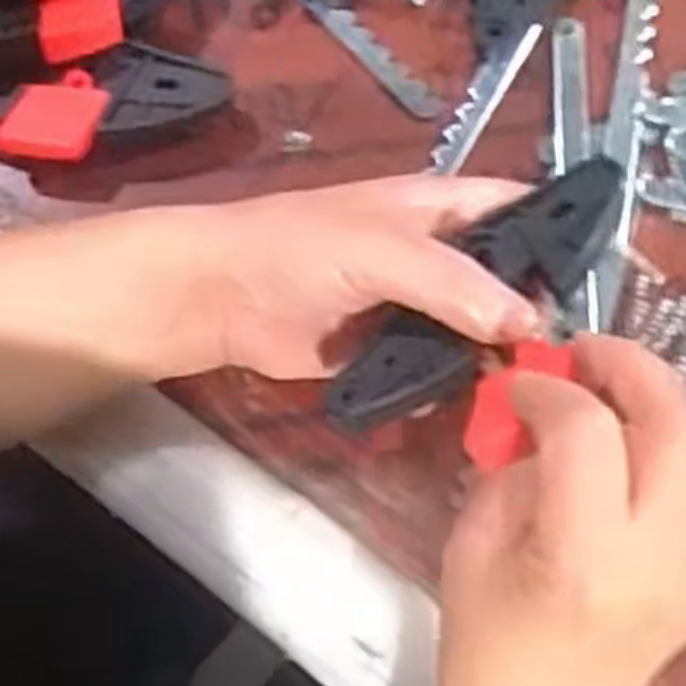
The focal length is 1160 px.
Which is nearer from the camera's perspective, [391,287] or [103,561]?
[391,287]

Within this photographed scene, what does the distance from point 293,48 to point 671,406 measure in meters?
0.248

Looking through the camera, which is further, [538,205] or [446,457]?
[446,457]

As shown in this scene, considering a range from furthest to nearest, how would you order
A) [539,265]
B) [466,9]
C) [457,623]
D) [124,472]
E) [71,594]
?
1. [71,594]
2. [466,9]
3. [124,472]
4. [539,265]
5. [457,623]

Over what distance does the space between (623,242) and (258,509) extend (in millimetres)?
178

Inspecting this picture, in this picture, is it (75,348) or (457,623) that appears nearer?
(457,623)

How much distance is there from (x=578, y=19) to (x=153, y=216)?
0.690 feet

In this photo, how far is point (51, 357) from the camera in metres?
0.393

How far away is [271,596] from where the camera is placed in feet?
1.375

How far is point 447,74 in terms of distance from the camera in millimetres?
480

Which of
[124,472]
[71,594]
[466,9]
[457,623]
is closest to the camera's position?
[457,623]

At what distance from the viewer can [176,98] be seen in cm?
45.7

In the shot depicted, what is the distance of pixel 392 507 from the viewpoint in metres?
0.437

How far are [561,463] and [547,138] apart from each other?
0.213 metres

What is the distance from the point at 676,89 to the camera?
1.572 ft

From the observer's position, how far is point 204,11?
1.590 feet

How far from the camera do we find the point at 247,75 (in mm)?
486

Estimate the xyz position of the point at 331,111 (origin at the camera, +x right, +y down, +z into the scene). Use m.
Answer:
(-0.005, -0.095, 0.477)

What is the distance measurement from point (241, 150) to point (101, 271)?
10.9cm

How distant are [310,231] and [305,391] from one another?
92 millimetres

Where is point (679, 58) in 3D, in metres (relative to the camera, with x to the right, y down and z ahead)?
(0.140, -0.118, 0.486)

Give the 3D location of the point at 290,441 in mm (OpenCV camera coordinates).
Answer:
(-20, 38, 441)

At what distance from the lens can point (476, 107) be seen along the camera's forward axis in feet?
1.566
